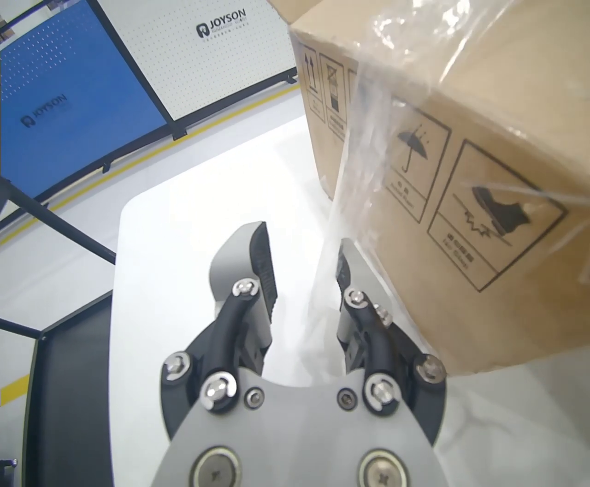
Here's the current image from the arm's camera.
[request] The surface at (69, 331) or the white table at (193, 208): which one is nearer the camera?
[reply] The white table at (193, 208) sits closer.
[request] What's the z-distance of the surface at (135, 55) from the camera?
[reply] It's about 152.9 centimetres away.
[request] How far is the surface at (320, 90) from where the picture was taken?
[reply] The camera is 15.3 centimetres from the surface at (320, 90).
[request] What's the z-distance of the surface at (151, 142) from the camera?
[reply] Estimated at 197.5 centimetres.
